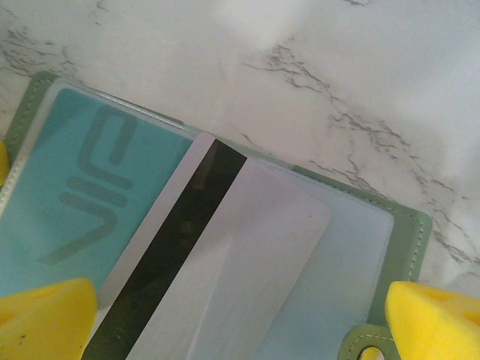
Before approaching the teal-banded card at 95,161, the arm must first move 5 cm to the left and 4 cm up.
For the fingertips to be even with the teal-banded card at 95,161, the arm must advance 2 cm.
